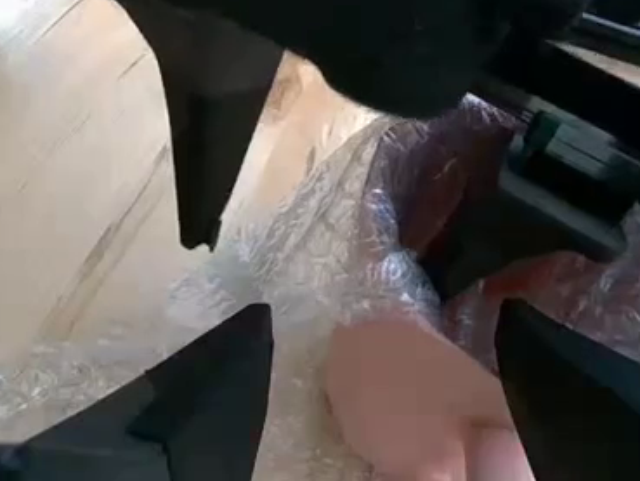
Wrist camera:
Operator: Range to the point at column 552, row 195? Roughly is fine.
Robot: around 119 mm
Operator: Where along the depth axis is the point at column 545, row 52, counting from the camera? Roughly is fine.
Robot: around 126 mm
Operator: Can you estimate how far the point at column 457, row 151 is from the point at column 141, row 355? Roughly is fine.
Robot: around 117 mm
